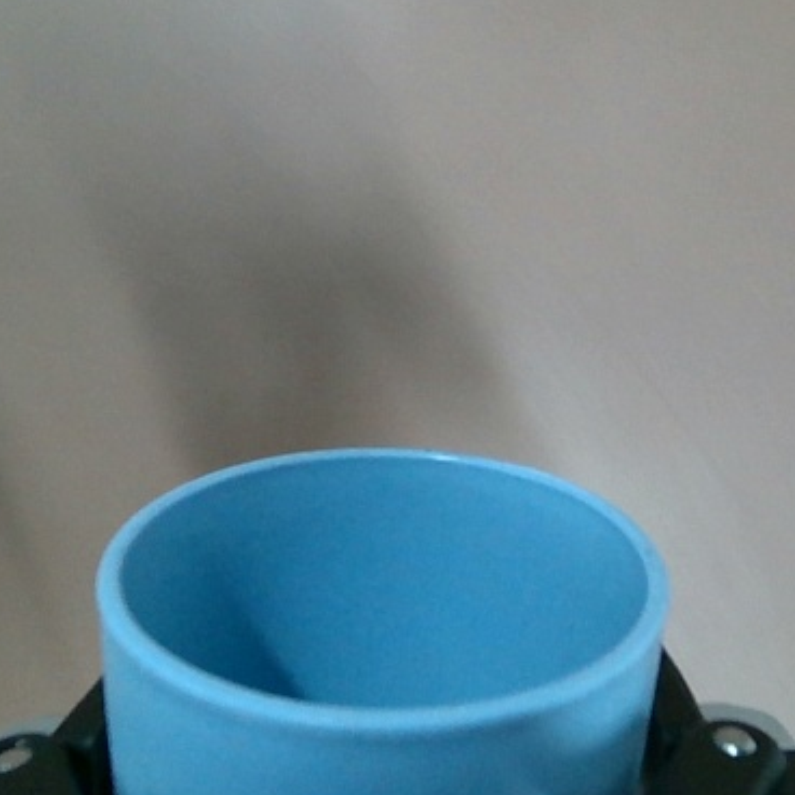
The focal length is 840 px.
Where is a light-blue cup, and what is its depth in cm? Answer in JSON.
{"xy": [374, 649], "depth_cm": 15.1}
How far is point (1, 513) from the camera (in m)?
0.299
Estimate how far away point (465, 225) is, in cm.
30.0
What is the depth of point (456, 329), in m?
0.299
